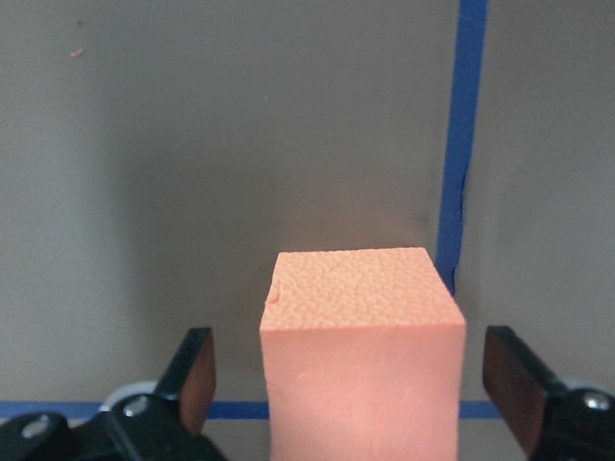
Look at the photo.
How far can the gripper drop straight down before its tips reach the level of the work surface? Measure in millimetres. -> around 34 mm
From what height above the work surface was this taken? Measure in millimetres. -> around 174 mm
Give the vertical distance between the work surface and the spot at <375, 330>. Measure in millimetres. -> around 58 mm
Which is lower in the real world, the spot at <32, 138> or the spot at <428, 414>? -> the spot at <32, 138>
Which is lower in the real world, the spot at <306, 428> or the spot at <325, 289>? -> the spot at <325, 289>
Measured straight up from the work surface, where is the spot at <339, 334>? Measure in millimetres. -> around 58 mm
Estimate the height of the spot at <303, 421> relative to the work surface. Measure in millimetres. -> around 59 mm
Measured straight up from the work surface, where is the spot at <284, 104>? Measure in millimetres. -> around 0 mm
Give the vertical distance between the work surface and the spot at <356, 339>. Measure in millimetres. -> around 58 mm
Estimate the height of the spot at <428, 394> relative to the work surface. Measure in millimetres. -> around 59 mm
